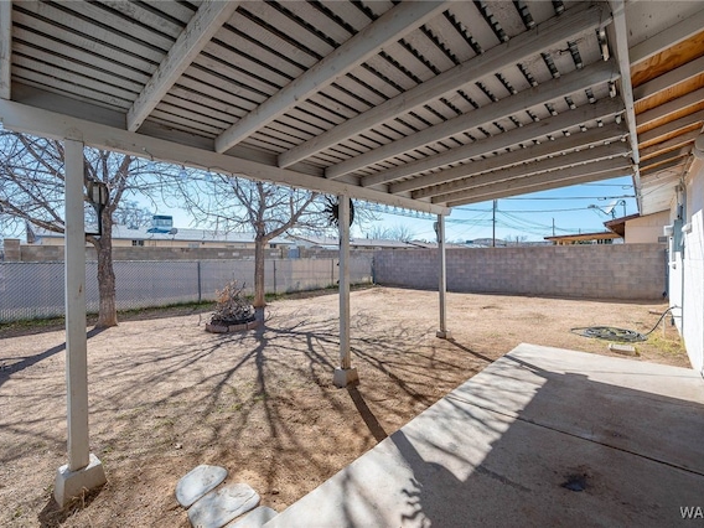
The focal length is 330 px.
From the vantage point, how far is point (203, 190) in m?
7.98

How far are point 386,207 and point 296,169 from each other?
1.89m

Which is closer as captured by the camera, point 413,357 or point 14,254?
point 413,357

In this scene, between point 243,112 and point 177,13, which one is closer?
point 177,13

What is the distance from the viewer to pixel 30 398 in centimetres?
352

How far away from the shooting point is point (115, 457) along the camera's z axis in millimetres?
2412

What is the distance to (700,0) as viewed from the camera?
4.41 feet

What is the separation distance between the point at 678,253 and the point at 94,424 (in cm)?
787

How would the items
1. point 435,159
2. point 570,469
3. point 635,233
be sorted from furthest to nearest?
point 635,233 > point 435,159 > point 570,469

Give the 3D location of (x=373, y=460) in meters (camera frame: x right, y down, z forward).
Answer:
(0.14, 1.25, 2.09)

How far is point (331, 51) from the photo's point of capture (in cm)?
164

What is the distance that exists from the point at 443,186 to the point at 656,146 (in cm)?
211

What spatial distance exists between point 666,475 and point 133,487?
3182 millimetres

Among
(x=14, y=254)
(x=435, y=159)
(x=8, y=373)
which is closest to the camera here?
(x=435, y=159)

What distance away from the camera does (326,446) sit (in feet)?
8.27

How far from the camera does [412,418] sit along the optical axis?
293cm

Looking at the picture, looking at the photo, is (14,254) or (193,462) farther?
(14,254)

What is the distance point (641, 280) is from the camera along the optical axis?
914 centimetres

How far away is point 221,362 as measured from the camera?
464 centimetres

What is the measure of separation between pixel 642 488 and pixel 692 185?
382 cm

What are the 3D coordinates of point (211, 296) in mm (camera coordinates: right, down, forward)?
(-4373, 1020, 10230)

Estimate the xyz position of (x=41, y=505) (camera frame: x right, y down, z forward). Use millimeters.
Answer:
(-1845, 1433, 1959)

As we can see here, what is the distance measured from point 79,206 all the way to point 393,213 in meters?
3.89
